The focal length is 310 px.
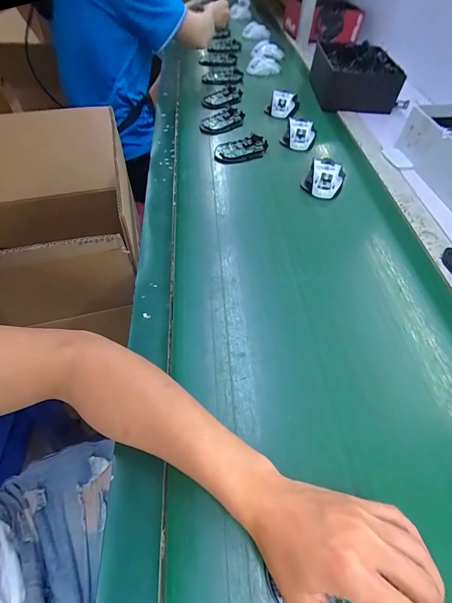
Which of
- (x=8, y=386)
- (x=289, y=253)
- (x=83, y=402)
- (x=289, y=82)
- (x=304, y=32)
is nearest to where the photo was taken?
(x=8, y=386)

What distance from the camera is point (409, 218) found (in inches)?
21.74

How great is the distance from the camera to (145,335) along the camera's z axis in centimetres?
40.0

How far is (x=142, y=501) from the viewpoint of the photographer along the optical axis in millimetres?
295

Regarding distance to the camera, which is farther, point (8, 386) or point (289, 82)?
point (289, 82)

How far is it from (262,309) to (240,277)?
2.34 inches

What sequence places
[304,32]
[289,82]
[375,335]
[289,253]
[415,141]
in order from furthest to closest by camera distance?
1. [304,32]
2. [289,82]
3. [415,141]
4. [289,253]
5. [375,335]

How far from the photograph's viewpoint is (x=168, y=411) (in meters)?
0.287

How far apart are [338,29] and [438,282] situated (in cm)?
118.9

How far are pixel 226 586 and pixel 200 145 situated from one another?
714 mm

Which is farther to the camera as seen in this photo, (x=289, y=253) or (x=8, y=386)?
(x=289, y=253)

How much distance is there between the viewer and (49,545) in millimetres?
386

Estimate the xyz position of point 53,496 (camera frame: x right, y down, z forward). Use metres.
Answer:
(-0.232, 0.263, 0.423)

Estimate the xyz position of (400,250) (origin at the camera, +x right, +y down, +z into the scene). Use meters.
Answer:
(0.279, -0.081, 0.502)

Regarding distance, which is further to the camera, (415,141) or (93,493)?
(415,141)

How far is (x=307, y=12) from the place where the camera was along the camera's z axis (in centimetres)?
107.5

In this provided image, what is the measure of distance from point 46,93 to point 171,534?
118.8 cm

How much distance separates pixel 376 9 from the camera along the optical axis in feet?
3.686

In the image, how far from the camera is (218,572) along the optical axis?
10.38 inches

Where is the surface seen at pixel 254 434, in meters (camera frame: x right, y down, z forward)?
(0.029, 0.139, 0.328)

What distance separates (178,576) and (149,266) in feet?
1.140

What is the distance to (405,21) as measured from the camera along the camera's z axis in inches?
44.15

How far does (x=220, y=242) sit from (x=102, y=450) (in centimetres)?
37.2
